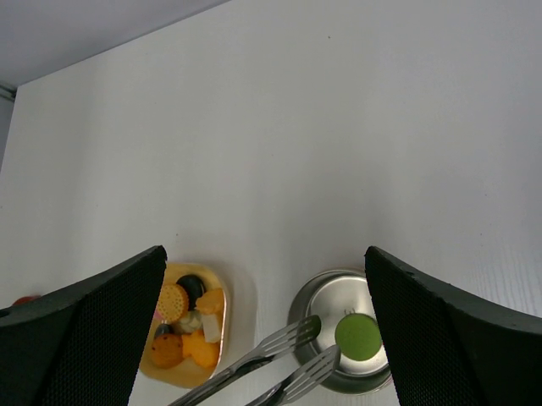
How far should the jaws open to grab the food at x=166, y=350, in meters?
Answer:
0.040
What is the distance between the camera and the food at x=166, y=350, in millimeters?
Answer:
419
